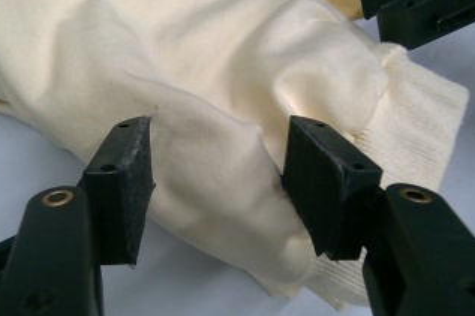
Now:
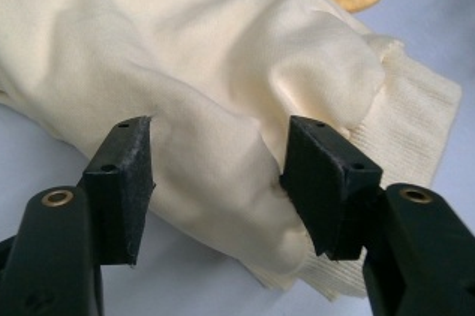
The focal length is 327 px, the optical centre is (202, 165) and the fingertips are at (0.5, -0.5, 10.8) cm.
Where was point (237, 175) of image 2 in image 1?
[238, 180]
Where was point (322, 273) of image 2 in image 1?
[329, 282]
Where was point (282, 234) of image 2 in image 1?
[285, 240]
